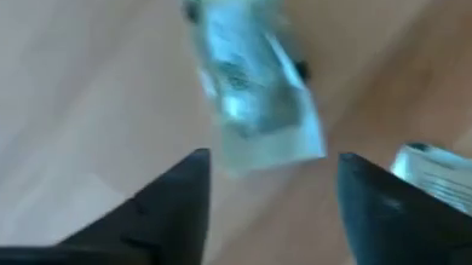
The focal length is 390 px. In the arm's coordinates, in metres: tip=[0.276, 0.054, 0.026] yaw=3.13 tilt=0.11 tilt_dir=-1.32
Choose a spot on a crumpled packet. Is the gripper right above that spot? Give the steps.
Crumpled packet: pixel (239, 94)
Spot straight below the gripper: (275, 141)
Error right in the image ≈ -0.012 m
Error up in the image ≈ 0.017 m
Image right, in the arm's axes = (cos(yaw), sin(yaw)) = (cos(3.13), sin(3.13)) = (-1.000, 0.012)
Image up, in the arm's axes = (-sin(yaw), cos(yaw)) = (-0.012, -1.000)
Move = error right × image right + error up × image up = -0.012 × (-1.000, 0.012) + 0.017 × (-0.012, -1.000) = (0.012, -0.017) m
New position = tip + move = (0.276, 0.054) + (0.012, -0.017) = (0.288, 0.037) m
Distance to move = √(0.012² + (-0.017)²) = 0.021 m
Lined up (within 0.02 m)? 0.021 ≥ 0.02, so no
